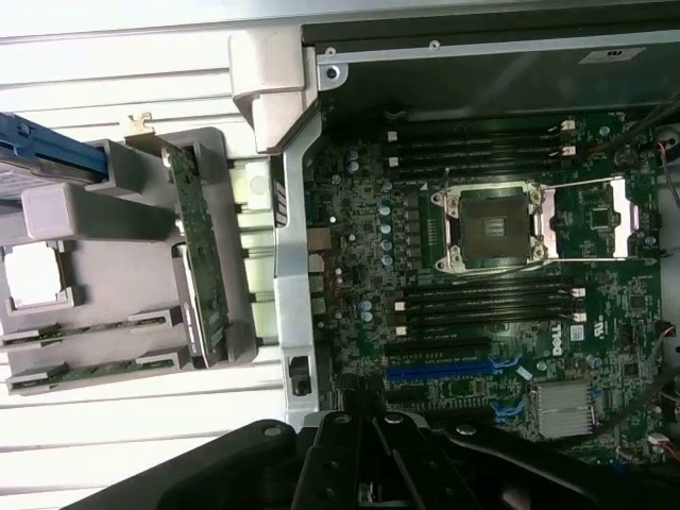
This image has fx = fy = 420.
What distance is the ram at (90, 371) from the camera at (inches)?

13.9 inches

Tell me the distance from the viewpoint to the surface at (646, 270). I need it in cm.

35.5 centimetres

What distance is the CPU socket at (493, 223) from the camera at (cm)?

35.0 centimetres

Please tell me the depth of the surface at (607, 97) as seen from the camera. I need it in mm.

319 millimetres

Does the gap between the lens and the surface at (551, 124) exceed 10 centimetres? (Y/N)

Y

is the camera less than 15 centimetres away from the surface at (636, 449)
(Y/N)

N

